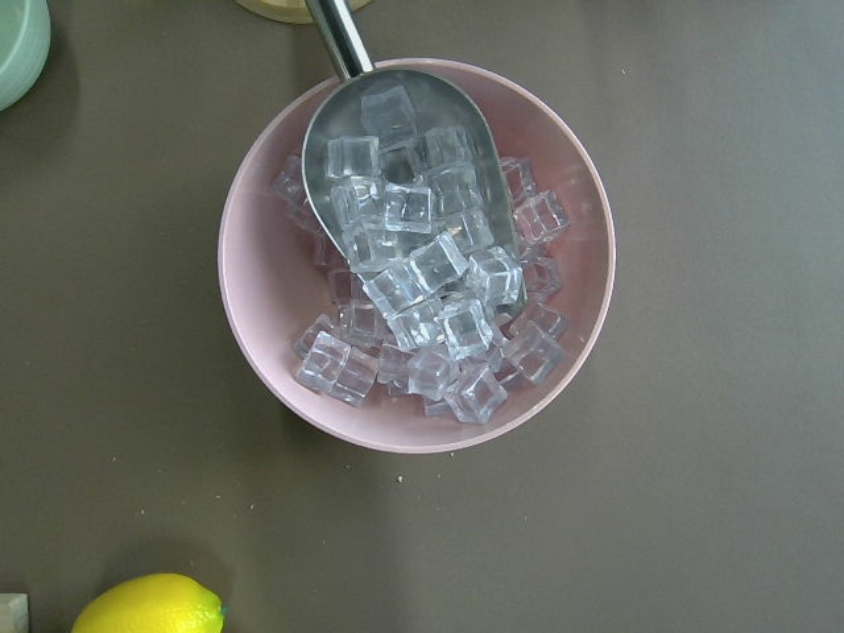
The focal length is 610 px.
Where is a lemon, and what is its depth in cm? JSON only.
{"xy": [149, 604], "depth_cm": 35.3}
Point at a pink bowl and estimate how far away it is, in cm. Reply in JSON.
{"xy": [255, 338], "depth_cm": 31.8}
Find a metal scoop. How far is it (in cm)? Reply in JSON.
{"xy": [330, 124], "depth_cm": 30.9}
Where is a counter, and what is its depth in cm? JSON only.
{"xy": [712, 529], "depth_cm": 38.9}
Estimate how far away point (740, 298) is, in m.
0.40
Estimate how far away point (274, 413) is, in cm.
40.3
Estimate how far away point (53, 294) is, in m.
0.41
